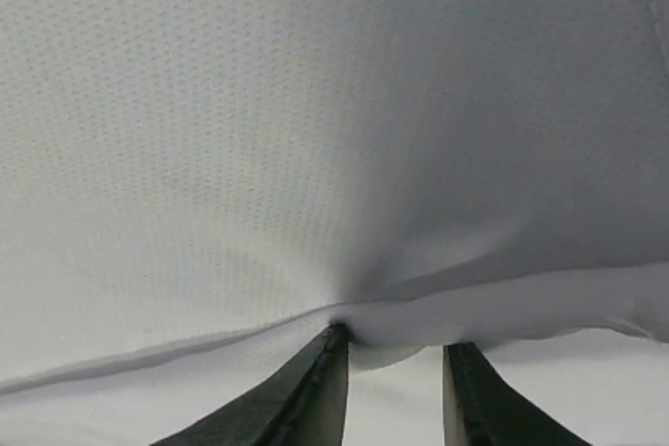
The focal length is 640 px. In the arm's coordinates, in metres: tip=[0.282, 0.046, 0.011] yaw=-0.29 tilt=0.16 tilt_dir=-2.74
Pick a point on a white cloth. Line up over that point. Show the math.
White cloth: pixel (220, 116)
Going straight down, the gripper lands at: (393, 339)
Gap right in the image: about -0.024 m
Gap up in the image: about 0.067 m
Image right, in the arm's axes = (cos(yaw), sin(yaw)) = (cos(-0.29), sin(-0.29)) = (0.958, -0.286)
Image up, in the arm's axes = (-sin(yaw), cos(yaw)) = (0.286, 0.958)
Move = gap right * image right + gap up * image up = -0.024 * (0.958, -0.286) + 0.067 * (0.286, 0.958) = (-0.004, 0.071) m
Goal = tip + move = (0.282, 0.046) + (-0.004, 0.071) = (0.278, 0.117) m
Length of the move = sqrt((-0.004)^2 + 0.071^2) = 0.071 m
Lined up before the move (within 0.02 m)? 0.071 >= 0.02, so no
